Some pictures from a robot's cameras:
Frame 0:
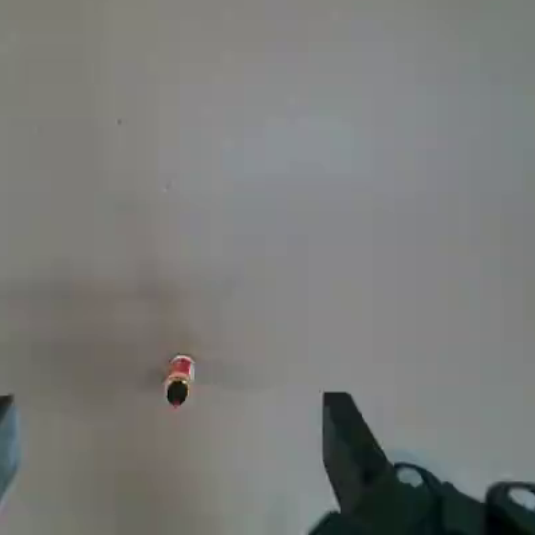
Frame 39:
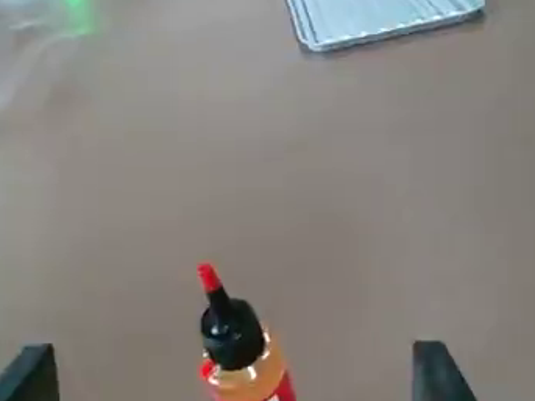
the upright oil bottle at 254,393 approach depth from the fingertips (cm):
7
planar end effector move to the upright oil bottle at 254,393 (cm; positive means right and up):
[+0, -5]
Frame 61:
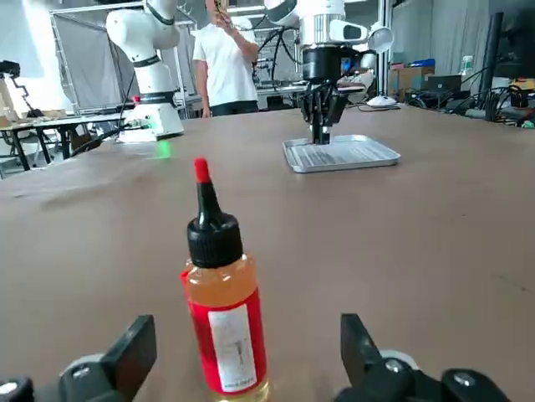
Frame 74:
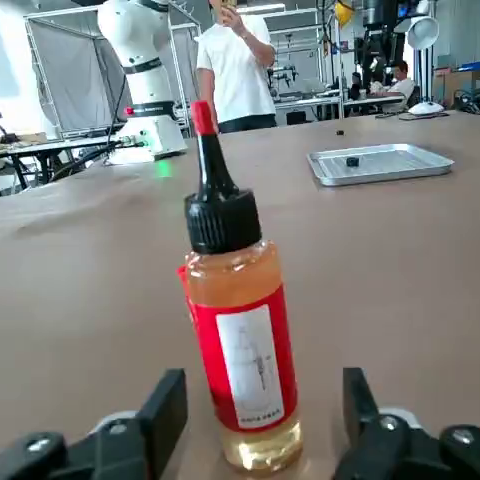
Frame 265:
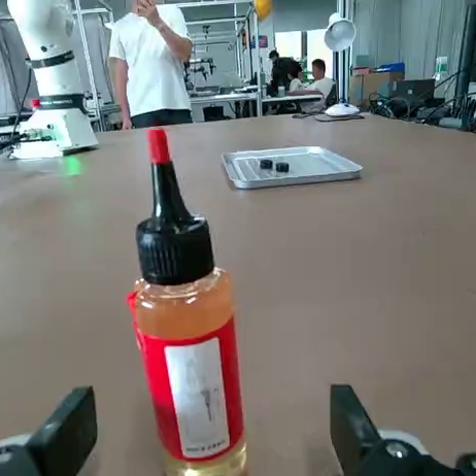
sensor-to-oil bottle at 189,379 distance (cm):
13
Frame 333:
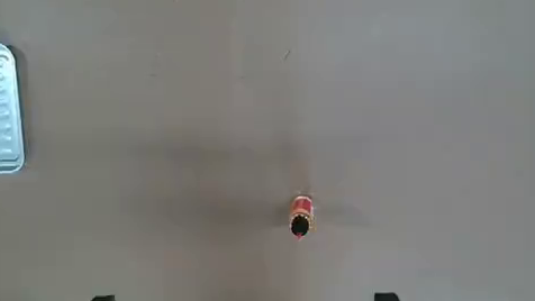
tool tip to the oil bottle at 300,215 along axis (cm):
41
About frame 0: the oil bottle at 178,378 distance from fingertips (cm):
45
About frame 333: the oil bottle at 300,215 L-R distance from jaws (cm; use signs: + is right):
+4
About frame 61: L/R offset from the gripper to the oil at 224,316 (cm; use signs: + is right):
-1
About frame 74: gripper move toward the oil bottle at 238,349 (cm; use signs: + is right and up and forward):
[-1, +2, -3]
